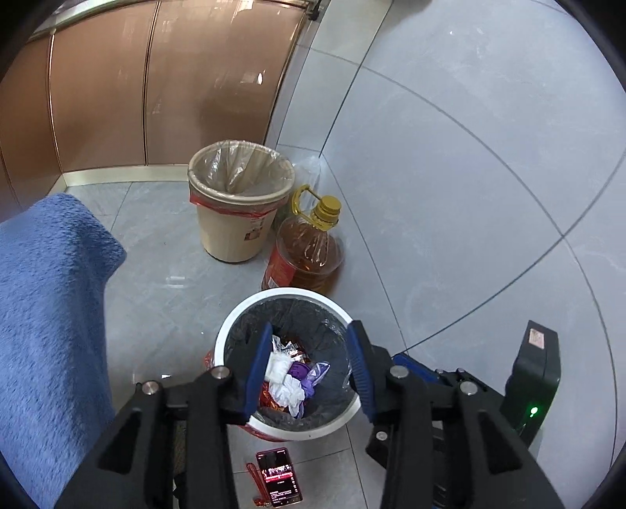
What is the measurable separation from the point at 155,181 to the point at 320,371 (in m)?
0.913

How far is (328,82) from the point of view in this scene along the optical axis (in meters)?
0.494

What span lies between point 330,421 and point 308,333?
0.196m

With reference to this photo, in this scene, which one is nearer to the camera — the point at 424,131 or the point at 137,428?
the point at 137,428

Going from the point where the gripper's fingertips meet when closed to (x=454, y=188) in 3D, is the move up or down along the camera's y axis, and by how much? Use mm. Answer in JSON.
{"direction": "up", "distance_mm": 140}

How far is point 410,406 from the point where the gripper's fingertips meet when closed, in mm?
77

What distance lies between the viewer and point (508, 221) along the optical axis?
207 mm

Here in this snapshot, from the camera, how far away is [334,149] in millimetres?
603

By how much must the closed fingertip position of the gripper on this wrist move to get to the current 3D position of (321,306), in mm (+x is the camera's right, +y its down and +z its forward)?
(21, 39, 287)

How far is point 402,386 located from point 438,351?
0.295 m

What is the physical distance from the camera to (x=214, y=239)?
613 millimetres

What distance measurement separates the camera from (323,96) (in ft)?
1.734

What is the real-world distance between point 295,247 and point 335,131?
14.14 inches

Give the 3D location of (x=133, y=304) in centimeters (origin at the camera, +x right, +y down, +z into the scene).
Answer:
(-48.2, 10.9, 52.1)

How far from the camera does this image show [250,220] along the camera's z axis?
55.6 centimetres

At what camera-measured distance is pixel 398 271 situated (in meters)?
0.395

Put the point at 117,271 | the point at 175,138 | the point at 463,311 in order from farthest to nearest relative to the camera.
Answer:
the point at 175,138, the point at 117,271, the point at 463,311

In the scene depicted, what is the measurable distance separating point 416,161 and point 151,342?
0.698m

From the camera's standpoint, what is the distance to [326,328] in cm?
43.5

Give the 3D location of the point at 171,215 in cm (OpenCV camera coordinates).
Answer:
(-48.2, -16.7, 72.8)

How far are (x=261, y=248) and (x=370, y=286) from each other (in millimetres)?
421

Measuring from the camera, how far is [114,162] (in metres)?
0.636

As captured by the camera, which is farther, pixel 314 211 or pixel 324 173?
pixel 324 173

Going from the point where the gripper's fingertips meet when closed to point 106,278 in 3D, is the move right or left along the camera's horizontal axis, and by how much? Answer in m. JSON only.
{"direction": "left", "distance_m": 0.204}

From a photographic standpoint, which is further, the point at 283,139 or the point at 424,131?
the point at 283,139

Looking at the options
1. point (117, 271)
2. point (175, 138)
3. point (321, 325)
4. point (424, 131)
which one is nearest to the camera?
point (424, 131)

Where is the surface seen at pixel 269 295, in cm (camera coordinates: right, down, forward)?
(-6.6, 5.1, 38.8)
